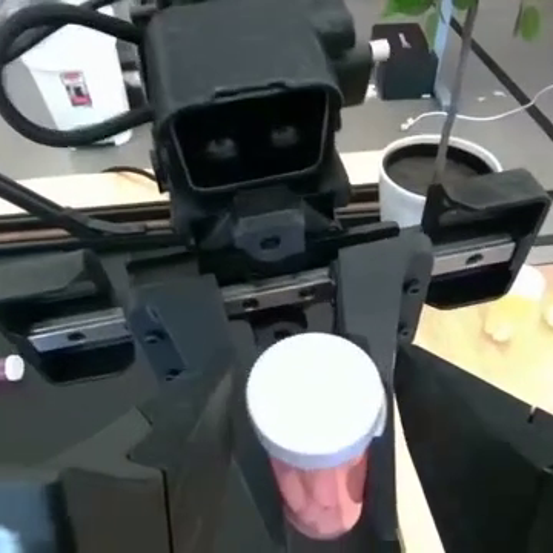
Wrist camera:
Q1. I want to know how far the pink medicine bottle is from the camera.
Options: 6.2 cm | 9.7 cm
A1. 9.7 cm

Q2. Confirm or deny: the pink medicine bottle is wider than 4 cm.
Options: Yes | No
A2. No

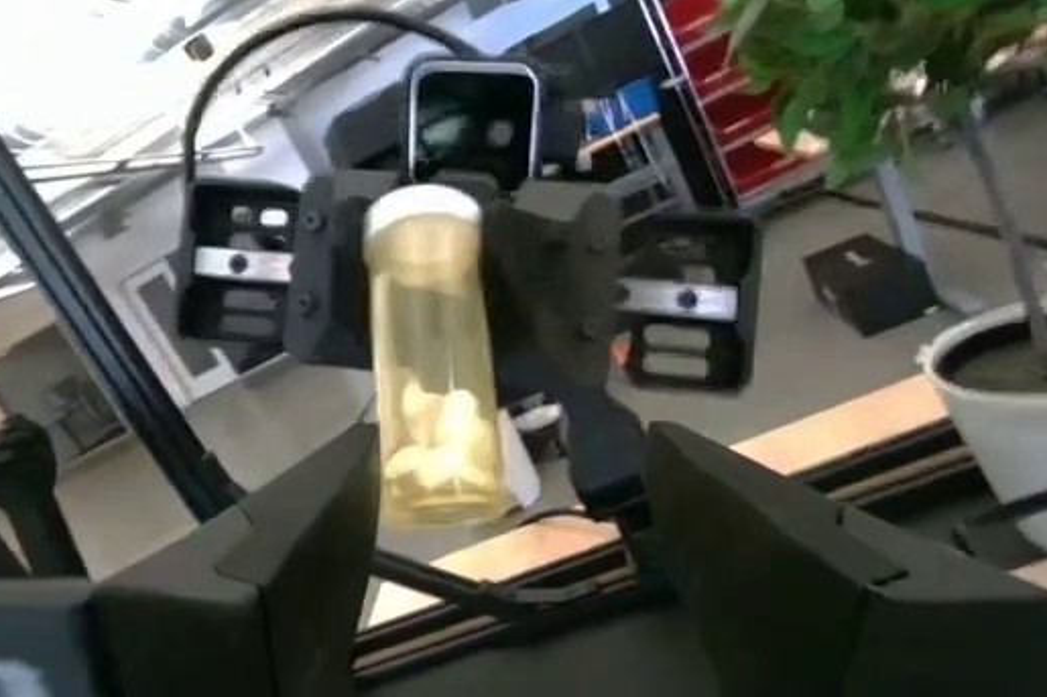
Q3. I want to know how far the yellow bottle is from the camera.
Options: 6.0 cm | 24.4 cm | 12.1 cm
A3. 12.1 cm

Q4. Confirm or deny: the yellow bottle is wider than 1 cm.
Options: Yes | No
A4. Yes

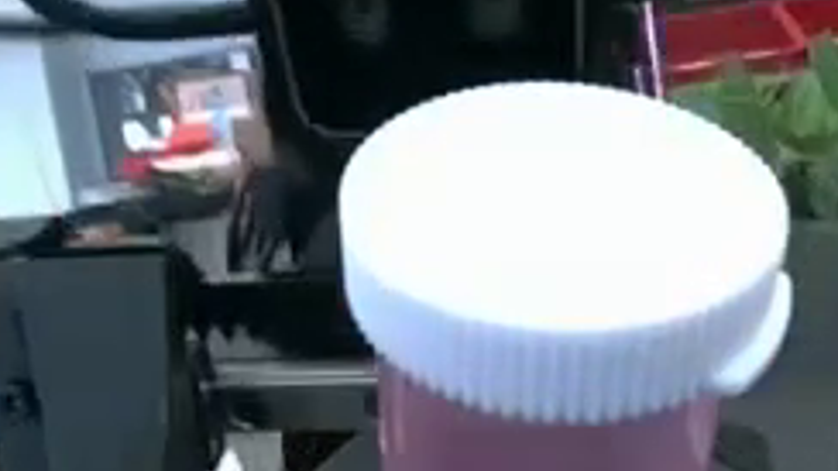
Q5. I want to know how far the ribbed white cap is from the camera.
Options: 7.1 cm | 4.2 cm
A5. 7.1 cm

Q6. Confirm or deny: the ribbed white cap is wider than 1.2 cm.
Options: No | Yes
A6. Yes

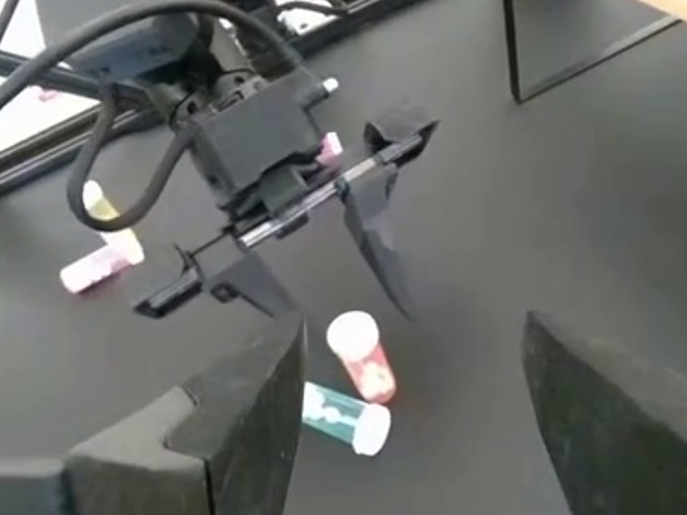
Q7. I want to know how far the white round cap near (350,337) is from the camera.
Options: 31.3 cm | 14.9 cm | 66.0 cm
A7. 31.3 cm

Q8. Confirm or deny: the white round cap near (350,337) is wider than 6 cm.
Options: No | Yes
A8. No

